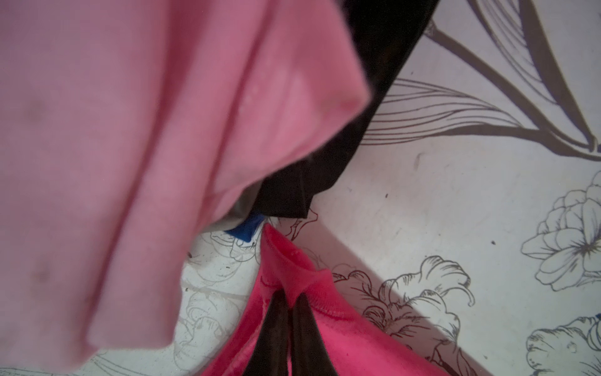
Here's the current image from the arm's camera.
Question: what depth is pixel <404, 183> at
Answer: Pixel <404, 183> appears at a camera distance of 11.2 centimeters.

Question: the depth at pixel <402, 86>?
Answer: Looking through the camera, pixel <402, 86> is about 10.6 centimeters away.

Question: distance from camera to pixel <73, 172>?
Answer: In camera coordinates, pixel <73, 172> has a depth of 3.4 centimeters.

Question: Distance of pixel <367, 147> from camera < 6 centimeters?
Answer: Nope

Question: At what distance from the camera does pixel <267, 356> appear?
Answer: The distance from the camera to pixel <267, 356> is 6.0 centimeters.

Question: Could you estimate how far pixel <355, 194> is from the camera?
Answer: Pixel <355, 194> appears at a camera distance of 11.3 centimeters.

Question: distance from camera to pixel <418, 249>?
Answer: The range from the camera to pixel <418, 249> is 11.6 centimeters.

